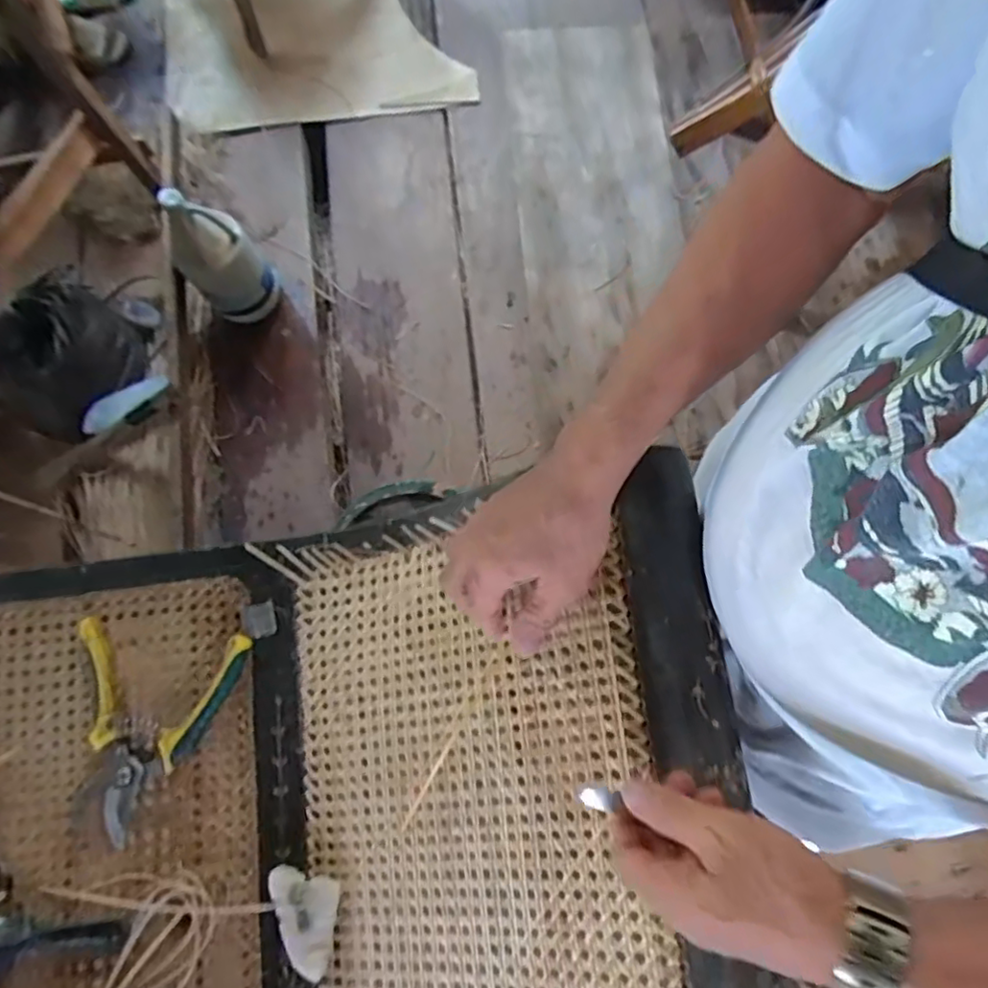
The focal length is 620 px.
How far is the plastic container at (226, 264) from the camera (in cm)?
129.2
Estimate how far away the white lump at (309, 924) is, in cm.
49.0
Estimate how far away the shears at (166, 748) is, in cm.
52.2
